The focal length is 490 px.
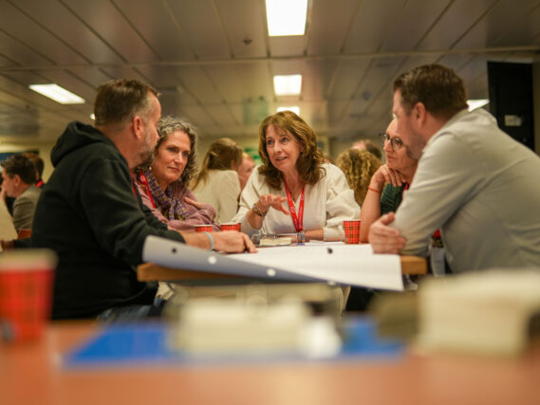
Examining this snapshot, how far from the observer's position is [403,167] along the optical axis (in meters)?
2.44

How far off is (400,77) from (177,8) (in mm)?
3610

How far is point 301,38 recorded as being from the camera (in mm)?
5921

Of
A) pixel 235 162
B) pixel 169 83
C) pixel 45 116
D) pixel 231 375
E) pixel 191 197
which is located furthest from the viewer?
pixel 45 116

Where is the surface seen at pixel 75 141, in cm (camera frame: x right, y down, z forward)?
(-69, -21, 171)

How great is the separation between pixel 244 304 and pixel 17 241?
1653 mm

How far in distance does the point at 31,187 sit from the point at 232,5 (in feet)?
8.97

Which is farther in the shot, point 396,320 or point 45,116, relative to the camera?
point 45,116

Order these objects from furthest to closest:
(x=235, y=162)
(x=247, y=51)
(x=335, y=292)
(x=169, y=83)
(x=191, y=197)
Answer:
(x=169, y=83), (x=247, y=51), (x=235, y=162), (x=191, y=197), (x=335, y=292)

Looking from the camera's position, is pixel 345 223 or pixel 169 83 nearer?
pixel 345 223

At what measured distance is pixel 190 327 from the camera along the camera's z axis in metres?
0.64

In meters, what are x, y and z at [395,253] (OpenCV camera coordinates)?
(0.41, 0.17, 1.62)

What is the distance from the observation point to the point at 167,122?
3.21 metres

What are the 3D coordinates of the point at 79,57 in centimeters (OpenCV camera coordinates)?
(-247, -188, 625)

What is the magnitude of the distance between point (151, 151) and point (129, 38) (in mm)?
4137

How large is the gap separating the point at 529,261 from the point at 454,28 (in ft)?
16.2

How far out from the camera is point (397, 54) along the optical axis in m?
6.59

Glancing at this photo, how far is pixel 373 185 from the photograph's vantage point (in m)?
2.60

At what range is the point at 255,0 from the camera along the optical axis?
4.82 meters

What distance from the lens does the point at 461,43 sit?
20.6 feet

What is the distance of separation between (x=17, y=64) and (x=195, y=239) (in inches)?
236

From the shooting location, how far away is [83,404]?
1.66 ft

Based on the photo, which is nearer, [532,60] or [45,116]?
[532,60]
